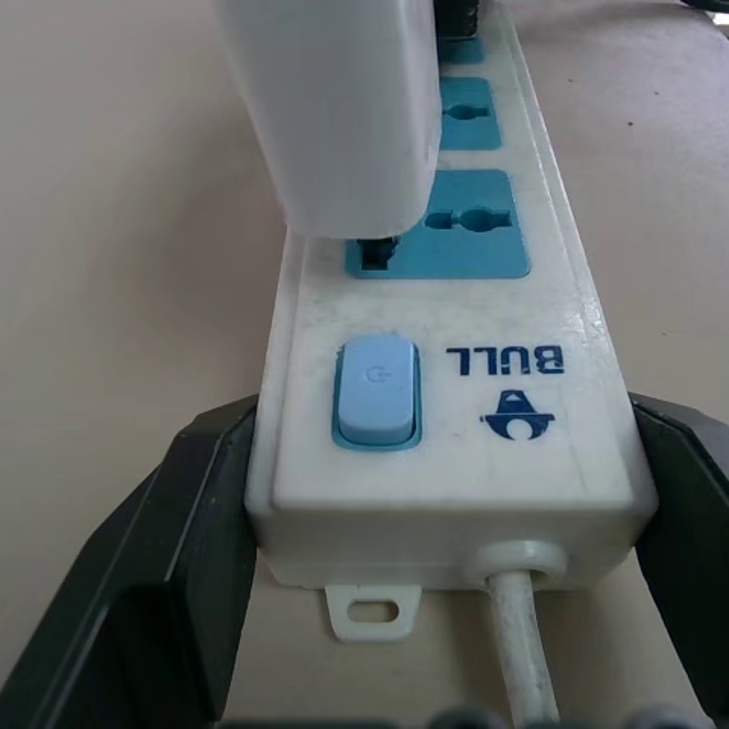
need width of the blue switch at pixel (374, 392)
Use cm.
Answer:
Probably around 1.2 cm.
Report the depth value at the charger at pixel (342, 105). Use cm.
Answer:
Its depth is about 7.4 cm.
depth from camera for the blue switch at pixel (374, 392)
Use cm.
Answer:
It's 8.6 cm away.
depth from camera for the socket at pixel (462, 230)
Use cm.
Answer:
The socket at pixel (462, 230) sits about 11.4 cm away.
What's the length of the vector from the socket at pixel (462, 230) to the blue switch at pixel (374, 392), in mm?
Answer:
Roughly 44 mm.
